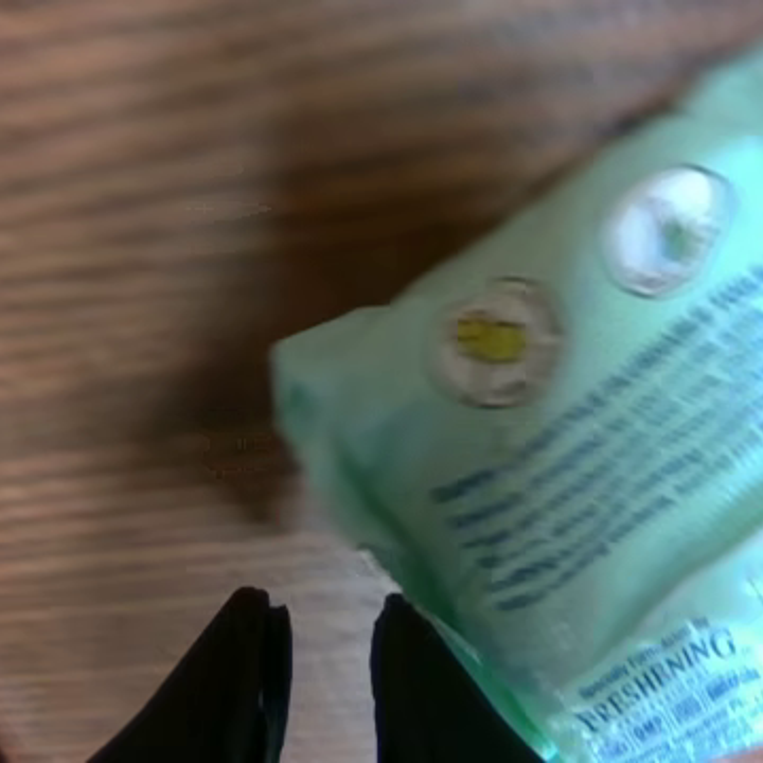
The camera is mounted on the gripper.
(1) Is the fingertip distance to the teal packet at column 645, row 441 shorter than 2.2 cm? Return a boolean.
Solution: false
